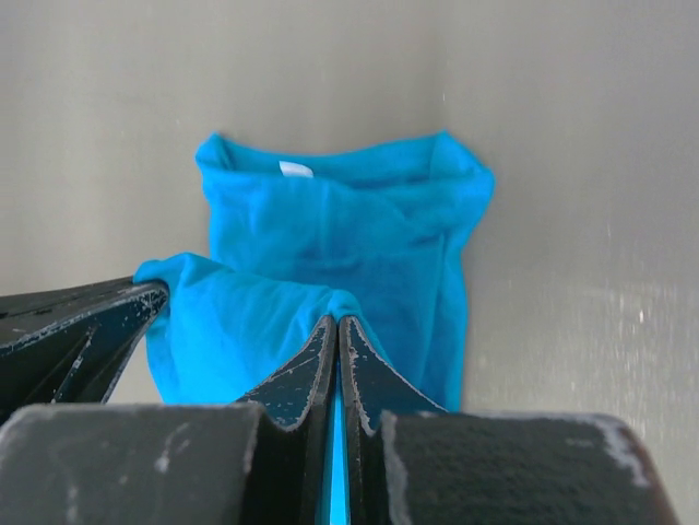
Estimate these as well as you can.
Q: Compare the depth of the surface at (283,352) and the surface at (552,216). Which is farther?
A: surface at (552,216)
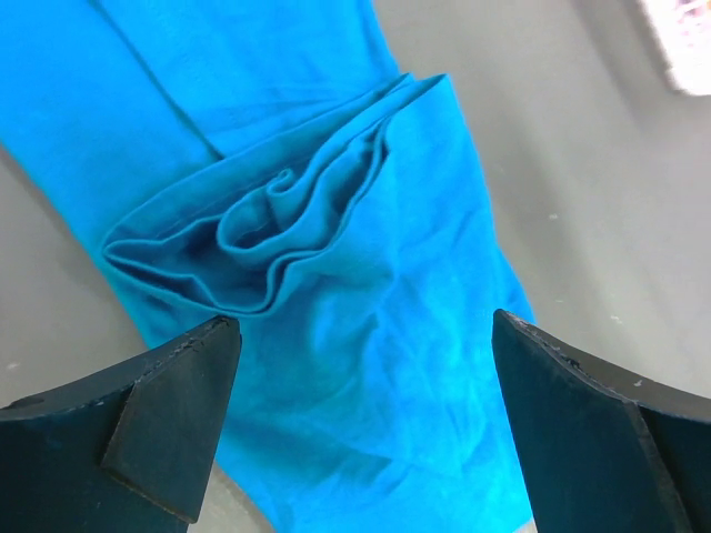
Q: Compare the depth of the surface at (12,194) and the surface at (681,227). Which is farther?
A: surface at (681,227)
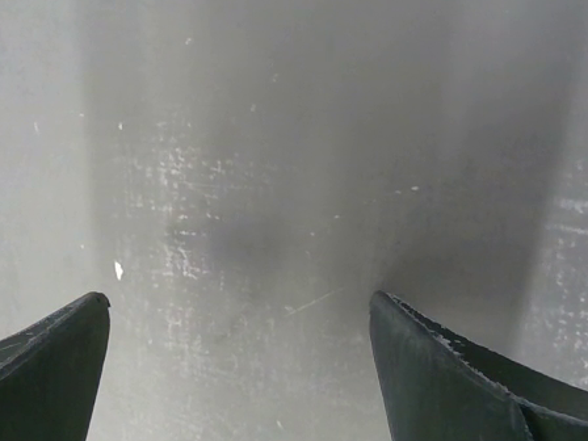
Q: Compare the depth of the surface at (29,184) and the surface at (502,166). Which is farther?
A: surface at (29,184)
